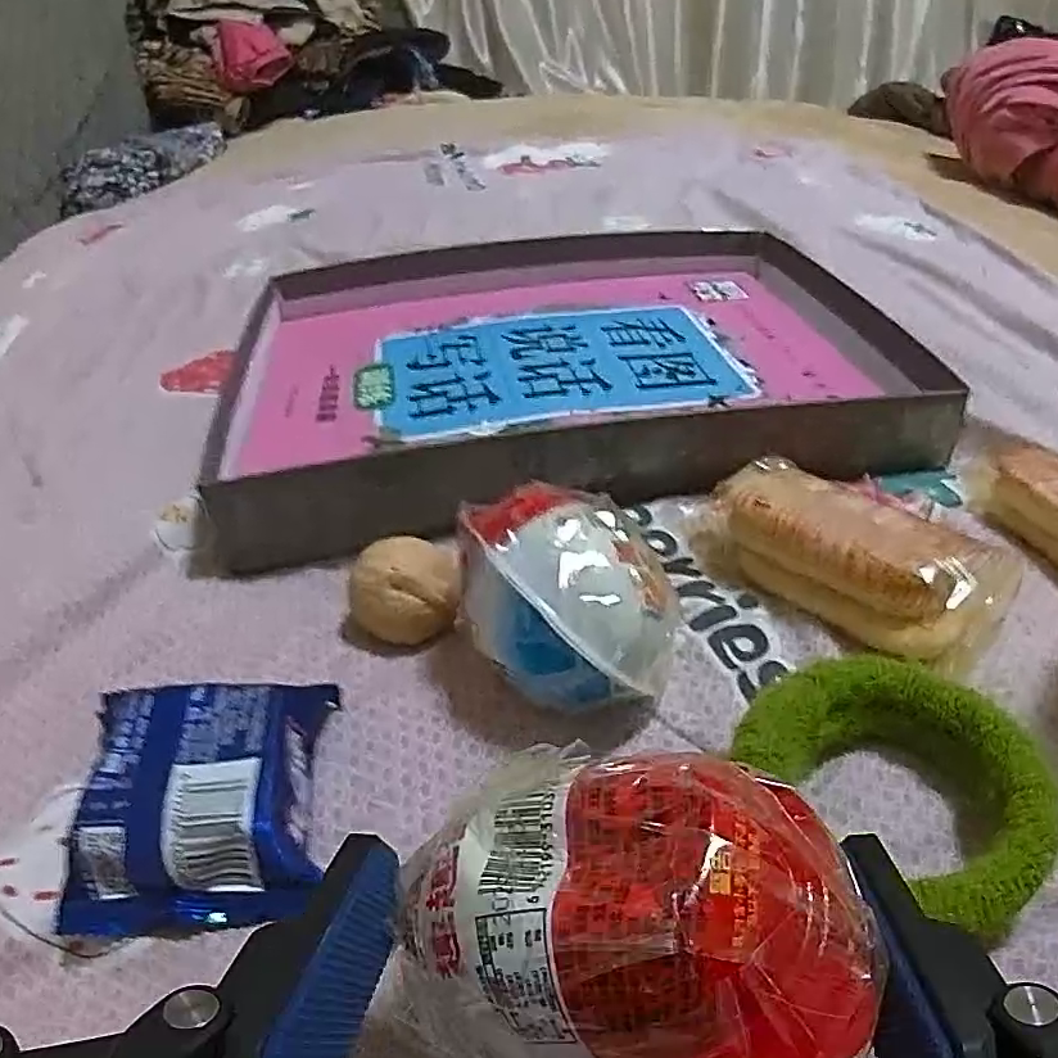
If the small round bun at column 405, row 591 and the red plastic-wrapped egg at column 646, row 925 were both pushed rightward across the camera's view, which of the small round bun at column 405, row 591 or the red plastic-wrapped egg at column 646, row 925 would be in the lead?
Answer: the red plastic-wrapped egg
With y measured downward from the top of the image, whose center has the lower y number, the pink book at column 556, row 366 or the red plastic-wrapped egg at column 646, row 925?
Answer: the pink book
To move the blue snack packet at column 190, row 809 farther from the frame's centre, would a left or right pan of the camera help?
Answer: right
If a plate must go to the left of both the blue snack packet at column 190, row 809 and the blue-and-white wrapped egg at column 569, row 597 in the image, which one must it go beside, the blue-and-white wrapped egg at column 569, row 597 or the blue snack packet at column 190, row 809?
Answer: the blue snack packet
